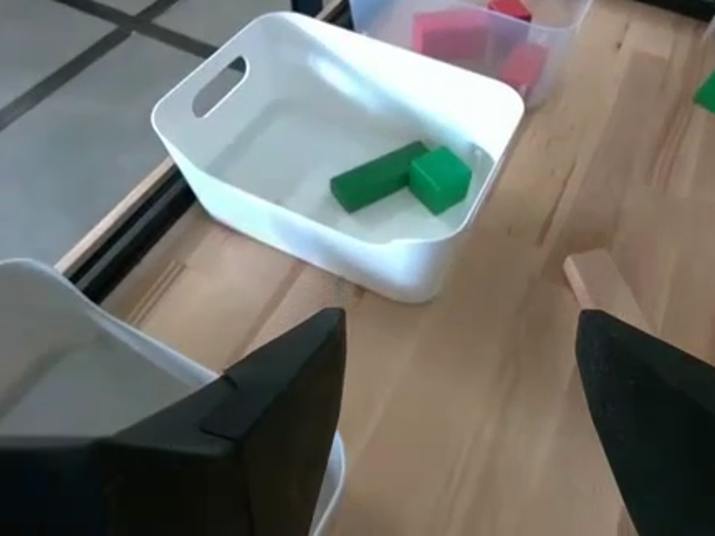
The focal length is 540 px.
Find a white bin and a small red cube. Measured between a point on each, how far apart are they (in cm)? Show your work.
White bin: pixel (340, 96), depth: about 40.5 cm
Small red cube: pixel (449, 32), depth: about 42.0 cm
Difference across the image: about 10.0 cm
Depth difference = 42.0 - 40.5 = 1.5 cm
Distance = sqrt(difference across the image^2 + depth difference^2) = sqrt(10.0^2 + 1.5^2) = 10.1 cm
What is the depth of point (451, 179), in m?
0.356
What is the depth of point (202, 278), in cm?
33.7
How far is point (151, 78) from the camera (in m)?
1.758
